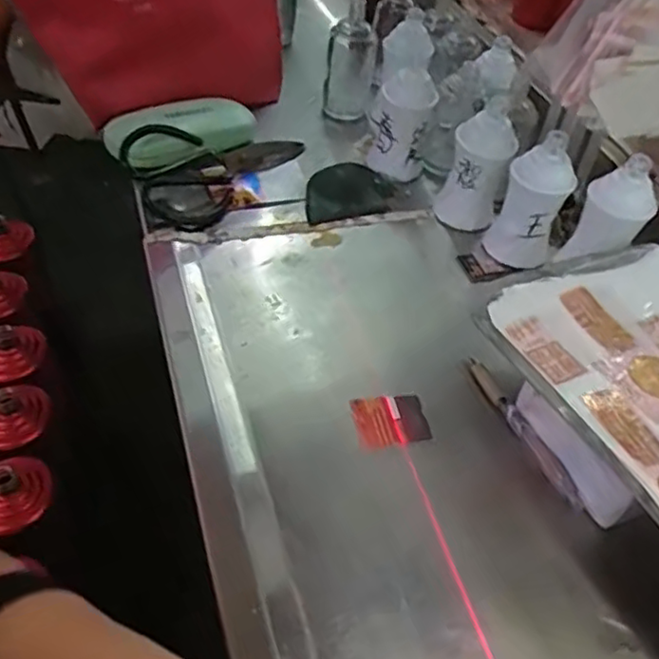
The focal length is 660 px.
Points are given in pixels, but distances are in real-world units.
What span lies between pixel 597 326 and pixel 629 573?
0.171 meters

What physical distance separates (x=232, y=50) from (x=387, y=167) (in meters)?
0.275

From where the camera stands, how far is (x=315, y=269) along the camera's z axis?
579mm

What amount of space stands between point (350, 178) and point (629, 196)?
24.7 centimetres

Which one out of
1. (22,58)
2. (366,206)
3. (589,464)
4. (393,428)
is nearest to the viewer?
(589,464)

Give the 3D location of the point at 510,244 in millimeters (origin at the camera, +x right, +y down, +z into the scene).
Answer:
(163, -77, 599)

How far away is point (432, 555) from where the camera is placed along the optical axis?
40.3cm

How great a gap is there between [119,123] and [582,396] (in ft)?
1.535

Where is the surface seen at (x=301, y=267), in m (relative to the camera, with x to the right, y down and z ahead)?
(-0.024, -0.054, 0.579)

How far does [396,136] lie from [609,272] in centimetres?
25.1

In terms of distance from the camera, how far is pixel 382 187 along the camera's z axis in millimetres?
658

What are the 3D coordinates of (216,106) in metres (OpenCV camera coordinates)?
(-0.114, -0.225, 0.669)

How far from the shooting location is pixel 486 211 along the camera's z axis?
2.056 feet

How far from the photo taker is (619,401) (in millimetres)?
437

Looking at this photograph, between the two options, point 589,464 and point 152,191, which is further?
point 152,191

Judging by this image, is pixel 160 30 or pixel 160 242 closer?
pixel 160 242

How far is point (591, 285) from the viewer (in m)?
0.508

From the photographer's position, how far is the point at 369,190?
64.3 cm

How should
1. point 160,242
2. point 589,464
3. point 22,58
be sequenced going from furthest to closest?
1. point 22,58
2. point 160,242
3. point 589,464

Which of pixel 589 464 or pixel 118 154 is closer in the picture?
pixel 589 464

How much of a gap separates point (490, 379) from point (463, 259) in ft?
0.463

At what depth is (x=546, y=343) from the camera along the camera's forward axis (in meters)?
0.464

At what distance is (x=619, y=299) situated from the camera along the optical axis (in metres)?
0.505
